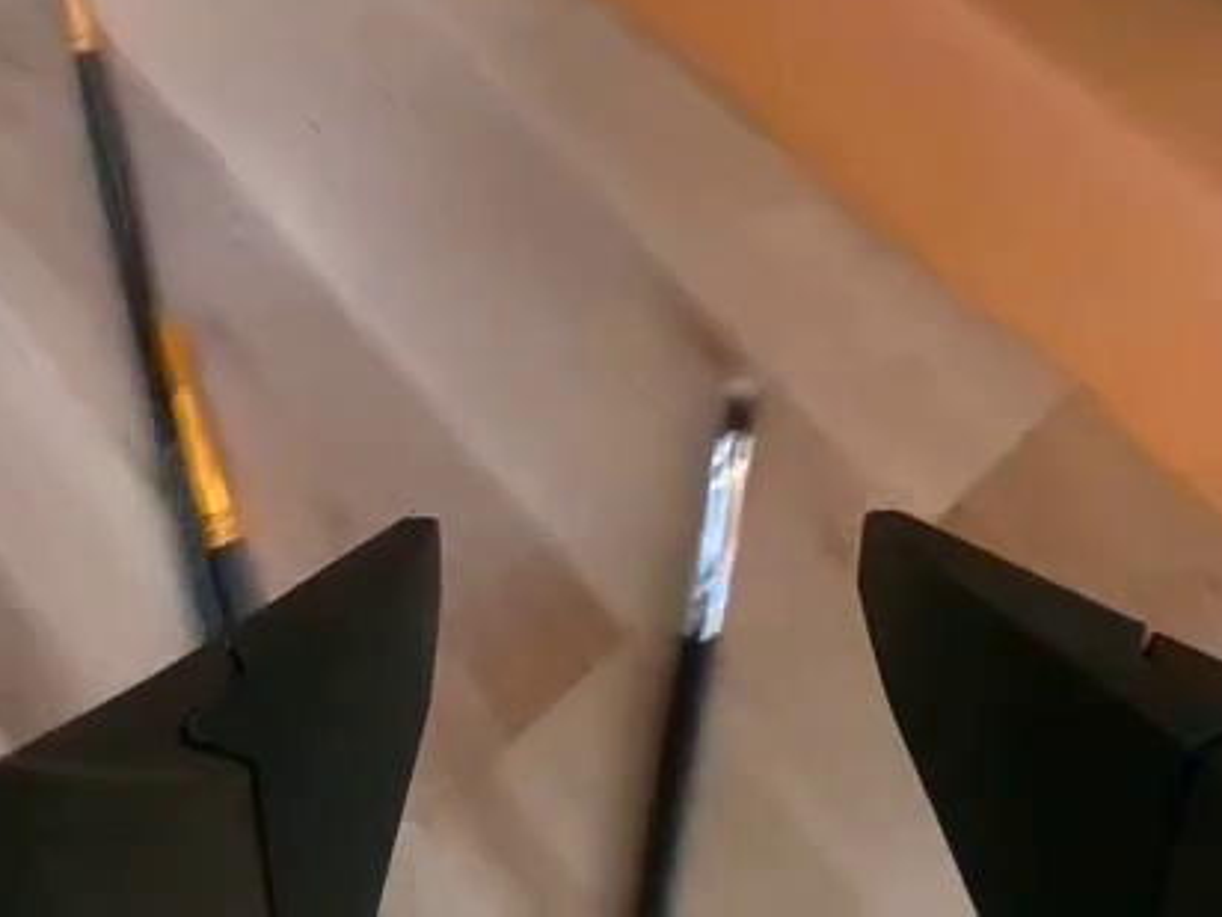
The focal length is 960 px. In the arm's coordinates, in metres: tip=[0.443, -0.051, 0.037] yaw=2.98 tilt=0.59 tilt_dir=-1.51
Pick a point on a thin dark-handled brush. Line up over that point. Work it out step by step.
Thin dark-handled brush: at (731, 452)
Spot straight below the gripper: (685, 559)
Offset right in the picture ≈ 0.007 m
Offset up in the picture ≈ 0.017 m
Picture right, in the arm's axes = (cos(yaw), sin(yaw)) = (cos(2.98), sin(2.98)) = (-0.987, 0.161)
Picture up, in the arm's axes = (-sin(yaw), cos(yaw)) = (-0.161, -0.987)
Move = offset right × picture right + offset up × picture up = 0.007 × (-0.987, 0.161) + 0.017 × (-0.161, -0.987) = (-0.010, -0.016) m
Target = tip + move = (0.443, -0.051) + (-0.010, -0.016) = (0.433, -0.067) m
Distance to move = √((-0.010)² + (-0.016)²) = 0.019 m
Already lined up (within 0.02 m)? 0.019 < 0.02, so yes
